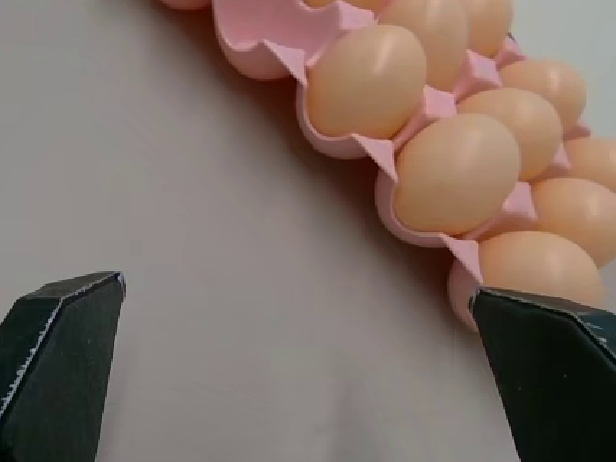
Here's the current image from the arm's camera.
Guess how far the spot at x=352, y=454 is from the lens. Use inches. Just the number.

6.5

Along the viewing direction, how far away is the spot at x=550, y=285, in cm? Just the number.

19.4

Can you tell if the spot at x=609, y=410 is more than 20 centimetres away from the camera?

no

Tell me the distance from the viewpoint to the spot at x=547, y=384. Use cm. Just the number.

8.1

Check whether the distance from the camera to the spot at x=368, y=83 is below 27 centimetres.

yes

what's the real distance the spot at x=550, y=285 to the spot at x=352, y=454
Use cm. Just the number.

8.7

